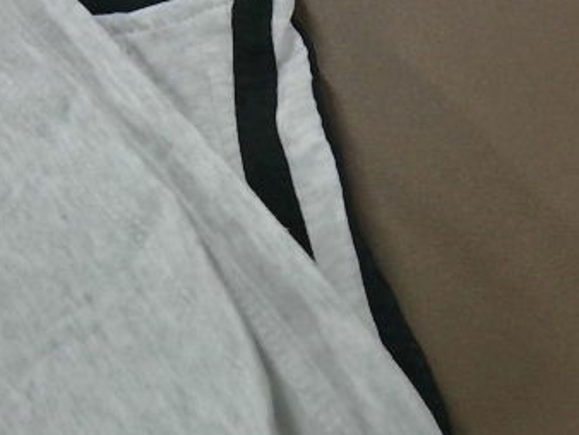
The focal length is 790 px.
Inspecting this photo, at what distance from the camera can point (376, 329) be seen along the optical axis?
0.198 m

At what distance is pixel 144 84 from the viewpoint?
0.703 ft

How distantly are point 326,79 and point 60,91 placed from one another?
0.237 feet

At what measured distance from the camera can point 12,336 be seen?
211 millimetres

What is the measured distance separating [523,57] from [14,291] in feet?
0.484

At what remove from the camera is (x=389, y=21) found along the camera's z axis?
0.691 ft

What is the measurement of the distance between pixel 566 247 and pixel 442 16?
0.068 metres

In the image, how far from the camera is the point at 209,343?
0.648ft

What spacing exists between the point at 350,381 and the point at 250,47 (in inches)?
3.65

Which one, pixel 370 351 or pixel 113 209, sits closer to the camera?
pixel 370 351

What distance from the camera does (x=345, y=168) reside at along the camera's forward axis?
0.681 feet

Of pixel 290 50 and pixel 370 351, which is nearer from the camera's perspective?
pixel 370 351

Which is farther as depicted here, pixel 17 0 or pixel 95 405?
pixel 17 0

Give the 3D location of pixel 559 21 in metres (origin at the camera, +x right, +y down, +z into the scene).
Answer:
(0.070, -0.051, 0.204)

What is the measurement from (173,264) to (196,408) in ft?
0.120

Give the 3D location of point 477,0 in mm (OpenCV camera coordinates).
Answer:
(49, -57, 208)

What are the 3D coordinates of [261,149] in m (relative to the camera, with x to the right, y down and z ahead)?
(-0.007, -0.018, 0.210)

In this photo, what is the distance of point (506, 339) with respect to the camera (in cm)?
19.6

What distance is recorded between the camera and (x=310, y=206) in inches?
8.12

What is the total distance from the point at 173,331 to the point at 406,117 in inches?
3.21

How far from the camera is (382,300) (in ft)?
0.657
